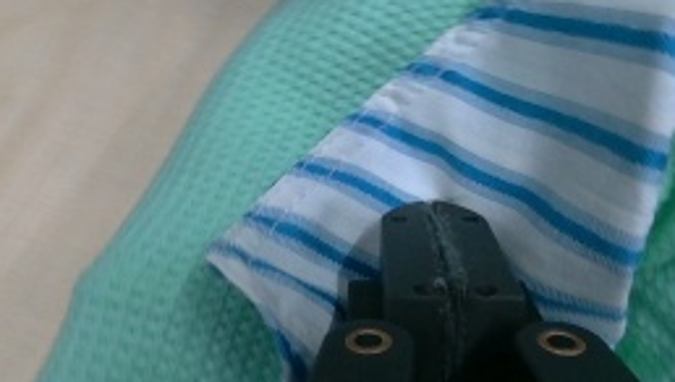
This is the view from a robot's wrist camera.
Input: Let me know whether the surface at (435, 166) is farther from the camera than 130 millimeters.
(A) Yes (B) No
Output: (B) No
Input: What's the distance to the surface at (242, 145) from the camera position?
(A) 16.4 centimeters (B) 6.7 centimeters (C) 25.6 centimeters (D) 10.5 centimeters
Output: (D) 10.5 centimeters
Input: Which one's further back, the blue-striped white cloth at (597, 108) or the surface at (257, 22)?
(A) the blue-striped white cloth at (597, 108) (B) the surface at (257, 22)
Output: (B) the surface at (257, 22)
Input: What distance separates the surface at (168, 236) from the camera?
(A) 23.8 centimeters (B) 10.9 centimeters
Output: (B) 10.9 centimeters
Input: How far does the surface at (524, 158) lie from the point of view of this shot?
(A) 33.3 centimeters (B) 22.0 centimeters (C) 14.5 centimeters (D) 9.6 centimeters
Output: (D) 9.6 centimeters
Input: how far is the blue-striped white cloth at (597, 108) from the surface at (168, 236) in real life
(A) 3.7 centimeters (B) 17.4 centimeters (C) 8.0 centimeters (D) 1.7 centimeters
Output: (C) 8.0 centimeters
